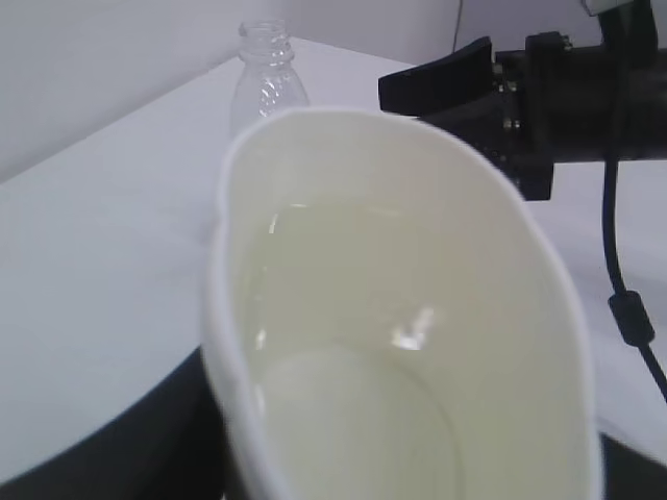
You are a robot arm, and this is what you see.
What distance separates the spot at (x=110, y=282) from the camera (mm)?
The depth is 387mm.

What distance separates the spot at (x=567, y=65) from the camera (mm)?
The depth is 246mm.

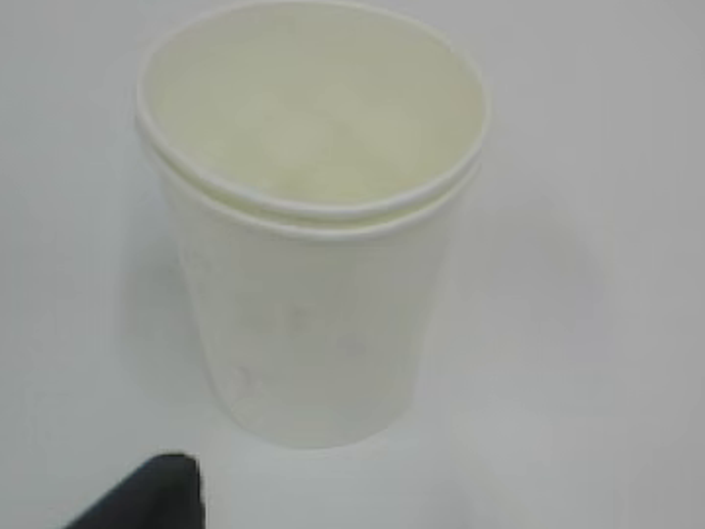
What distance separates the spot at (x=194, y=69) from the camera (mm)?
The depth is 215mm.

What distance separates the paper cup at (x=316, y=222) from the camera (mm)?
The depth is 178mm.

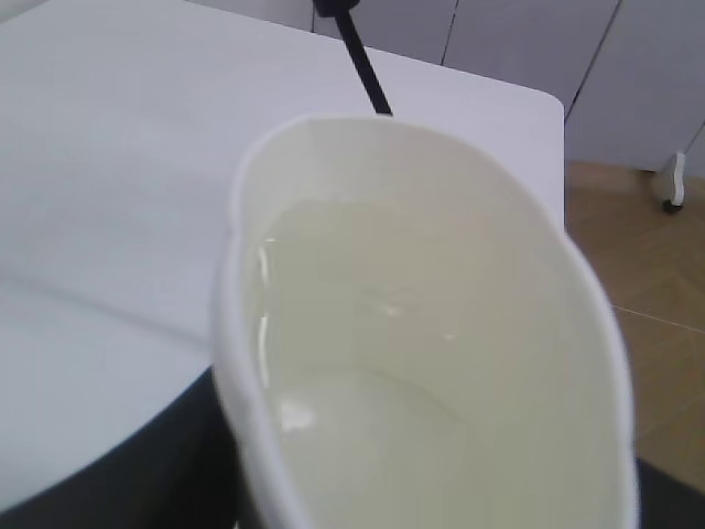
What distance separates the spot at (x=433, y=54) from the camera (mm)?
The depth is 1733mm.

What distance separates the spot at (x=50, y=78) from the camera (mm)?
The depth is 516mm.

